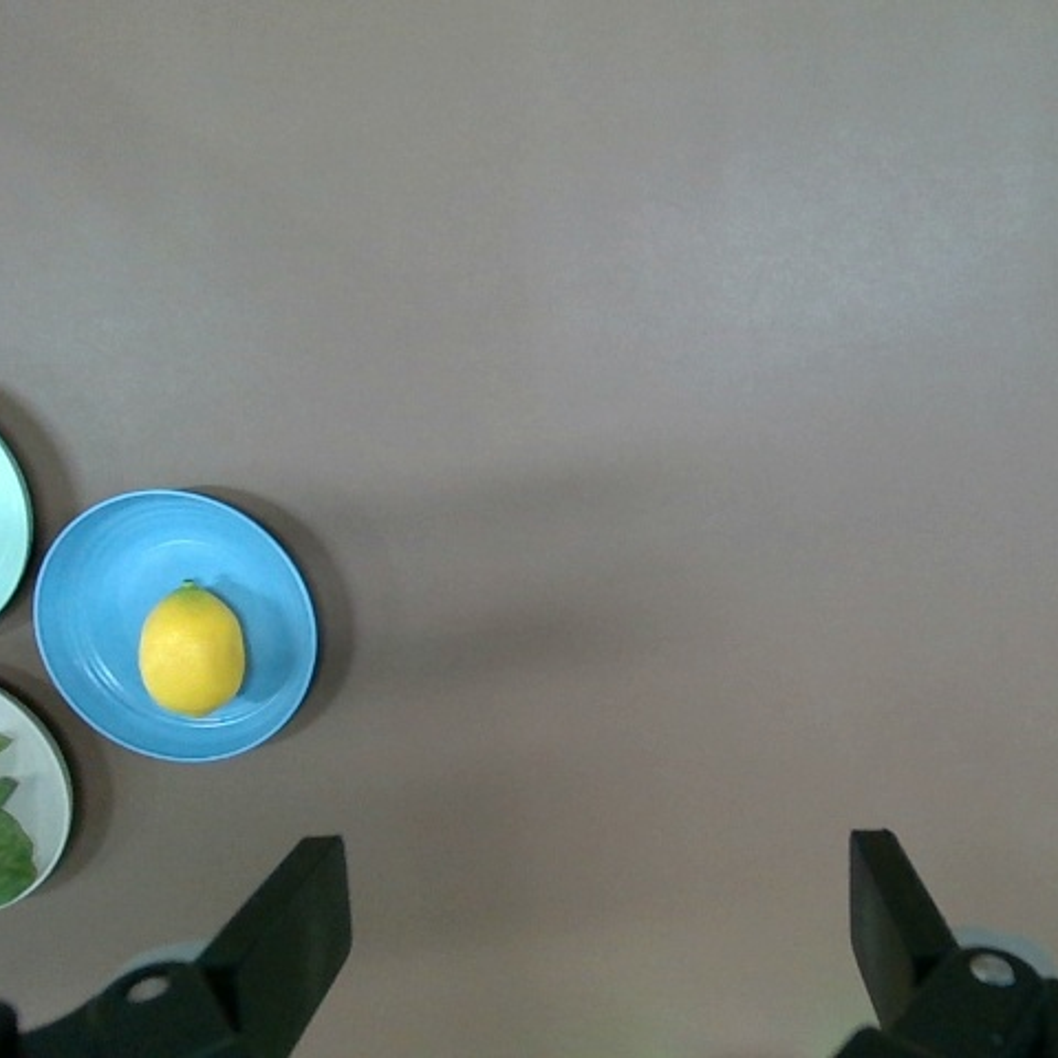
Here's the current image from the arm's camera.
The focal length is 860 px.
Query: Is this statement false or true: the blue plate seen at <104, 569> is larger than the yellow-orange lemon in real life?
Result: true
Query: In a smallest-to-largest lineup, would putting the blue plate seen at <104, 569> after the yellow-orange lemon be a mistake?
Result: no
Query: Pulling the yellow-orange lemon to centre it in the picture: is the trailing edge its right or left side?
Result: left
